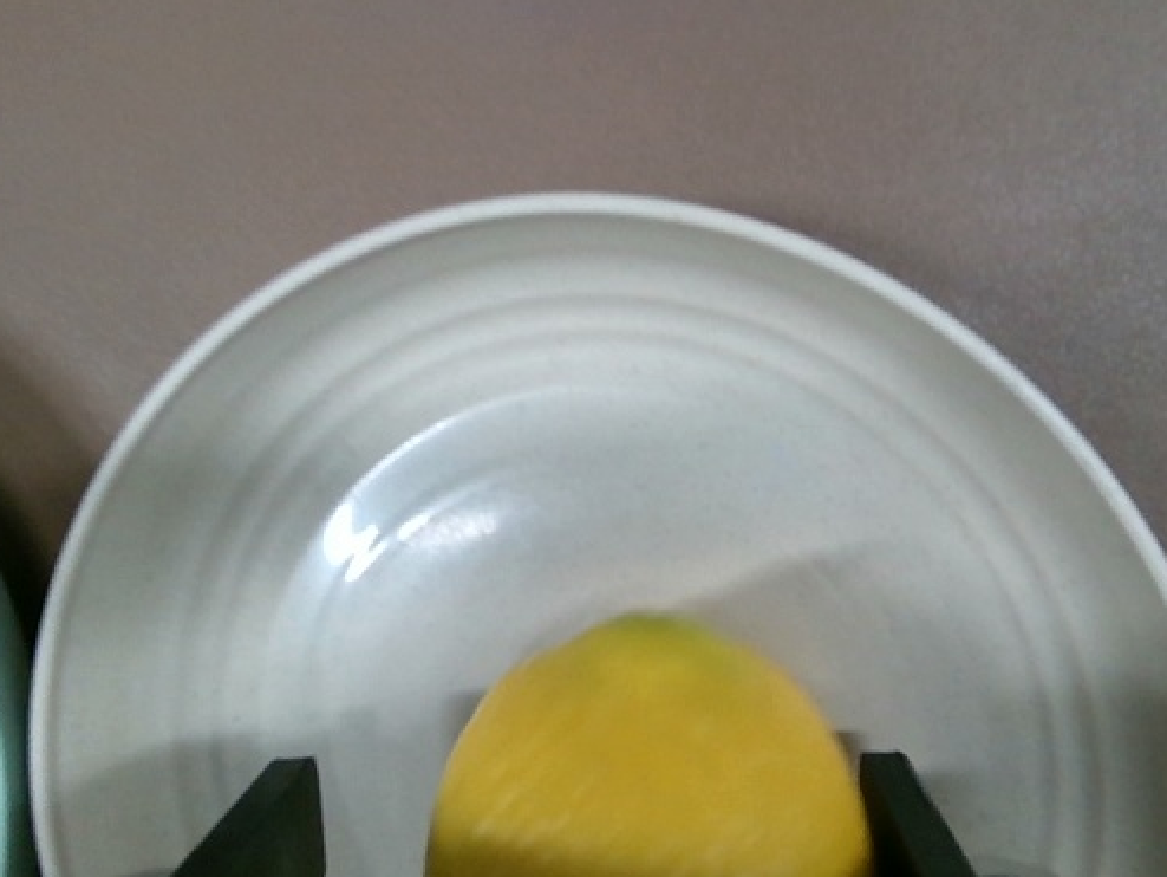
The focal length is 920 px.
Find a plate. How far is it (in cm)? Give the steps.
Location: (603, 405)
Opposite edges: (40, 632), (1153, 540)
Span in pixels = sqrt((1153 - 40)**2 + (632 - 540)**2) = 1117 px
Physical span ~ 19.4 cm
Depth = focal length * physical span / span in pixels = 920 * 19.4 / 1117 = 16.0 cm
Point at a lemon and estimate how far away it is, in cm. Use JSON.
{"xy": [648, 809], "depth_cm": 12.3}
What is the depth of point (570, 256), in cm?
15.2
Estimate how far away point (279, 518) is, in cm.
17.3
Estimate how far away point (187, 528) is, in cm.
17.0
